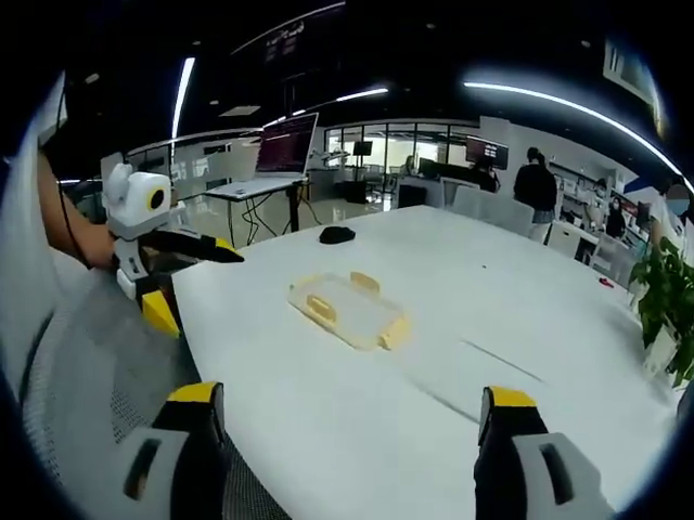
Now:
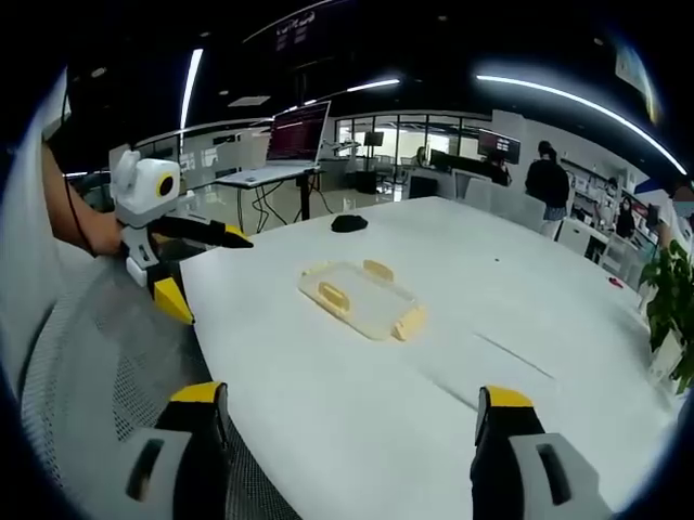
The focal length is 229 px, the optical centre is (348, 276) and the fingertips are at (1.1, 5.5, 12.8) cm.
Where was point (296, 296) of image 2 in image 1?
[285, 308]
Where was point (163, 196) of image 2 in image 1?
[154, 209]
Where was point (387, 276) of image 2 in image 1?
[374, 287]
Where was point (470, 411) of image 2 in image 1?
[458, 416]
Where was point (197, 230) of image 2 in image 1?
[188, 244]
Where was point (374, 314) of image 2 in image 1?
[361, 325]
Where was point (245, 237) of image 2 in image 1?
[235, 251]
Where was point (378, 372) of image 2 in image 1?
[366, 381]
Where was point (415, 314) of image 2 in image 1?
[402, 324]
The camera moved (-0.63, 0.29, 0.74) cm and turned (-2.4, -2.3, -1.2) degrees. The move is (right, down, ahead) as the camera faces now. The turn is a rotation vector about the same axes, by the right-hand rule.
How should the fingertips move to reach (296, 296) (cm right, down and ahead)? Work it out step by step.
In image 1: (285, 308)
Lens distortion: small
Without the rotation = (285, 308) rotated by (2.4, 2.3, 1.2) degrees = (295, 297)
Shift in x = 295 − 296 = -1 px, too small to triangulate
Estimated depth ≈ 34.4 cm
Right of the camera ≈ -8.0 cm
Down from the camera ≈ 3.0 cm
From the fingertips = (right, down, depth) − fingertips = (-8.0, 3.0, 34.4) − (1.1, 5.5, 12.8) = (-9.1, -2.5, 21.6) cm
If I closed now, would that point be between the fingertips? no
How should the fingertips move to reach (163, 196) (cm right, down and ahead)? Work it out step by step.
In image 1: (154, 209)
Lens distortion: too large to triangulate
Estimated depth ≈ 17.8 cm
Right of the camera ≈ -20.4 cm
Down from the camera ≈ -8.8 cm
From the fingertips = (right, down, depth) − fingertips = (-20.4, -8.8, 17.8) − (1.1, 5.5, 12.8) = (-21.5, -14.3, 5.0) cm
If I closed now, would that point be between the fingertips? no
